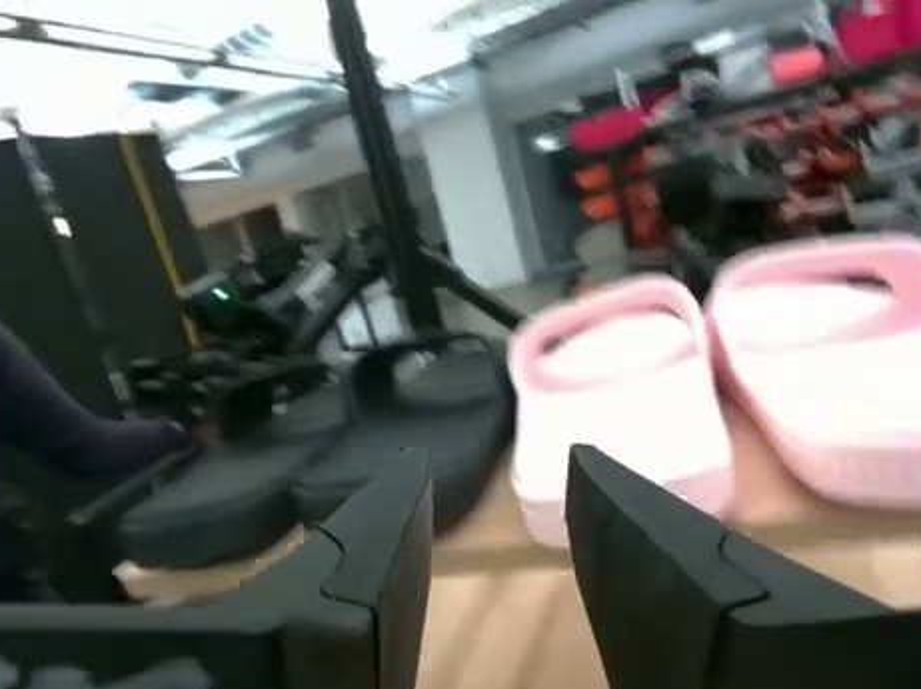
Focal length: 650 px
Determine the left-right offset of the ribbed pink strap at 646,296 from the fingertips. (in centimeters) That's 9.6 cm right.
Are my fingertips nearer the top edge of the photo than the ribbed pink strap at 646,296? No.
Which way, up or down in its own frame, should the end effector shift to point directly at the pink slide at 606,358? Shift down.
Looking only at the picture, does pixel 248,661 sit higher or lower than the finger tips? In the picture, pixel 248,661 appears lower than the finger tips.
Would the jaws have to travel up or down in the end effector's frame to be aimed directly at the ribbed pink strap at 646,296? It's down in the gripper's frame.
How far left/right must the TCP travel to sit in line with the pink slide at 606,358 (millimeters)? Approximately 75 mm right.
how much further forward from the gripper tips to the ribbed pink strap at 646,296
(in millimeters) The ribbed pink strap at 646,296 is 221 mm ahead.
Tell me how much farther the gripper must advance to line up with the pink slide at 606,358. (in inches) 8.2 in ahead.
